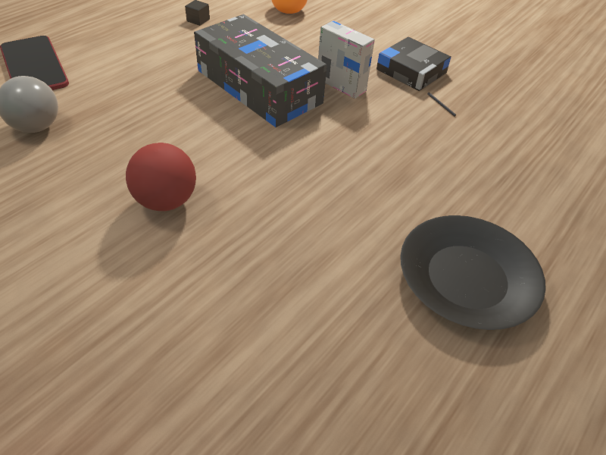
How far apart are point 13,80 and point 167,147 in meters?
0.227

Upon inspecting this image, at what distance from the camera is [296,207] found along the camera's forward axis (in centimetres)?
59.0

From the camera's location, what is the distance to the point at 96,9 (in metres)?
0.875

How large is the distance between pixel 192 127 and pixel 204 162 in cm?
7.2

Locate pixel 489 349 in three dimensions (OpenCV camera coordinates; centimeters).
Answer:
(17.0, 11.2, 48.1)

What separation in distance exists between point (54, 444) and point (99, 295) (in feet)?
0.455

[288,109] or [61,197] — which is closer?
[61,197]

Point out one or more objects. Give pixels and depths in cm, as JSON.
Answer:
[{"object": "ball", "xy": [27, 104], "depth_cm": 60.7}, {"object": "box", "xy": [345, 58], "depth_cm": 70.9}]

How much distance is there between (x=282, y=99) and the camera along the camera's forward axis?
2.171ft

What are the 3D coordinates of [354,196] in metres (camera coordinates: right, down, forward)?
(0.059, -0.036, 0.607)

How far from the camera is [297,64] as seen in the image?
0.677 m

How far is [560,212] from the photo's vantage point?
606 millimetres

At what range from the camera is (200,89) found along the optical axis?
2.413 feet

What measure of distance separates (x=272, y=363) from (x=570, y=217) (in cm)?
38.4

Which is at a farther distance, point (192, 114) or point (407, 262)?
point (192, 114)

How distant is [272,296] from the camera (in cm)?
50.8

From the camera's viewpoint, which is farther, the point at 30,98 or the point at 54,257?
the point at 30,98

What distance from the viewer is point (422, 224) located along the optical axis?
0.558 metres
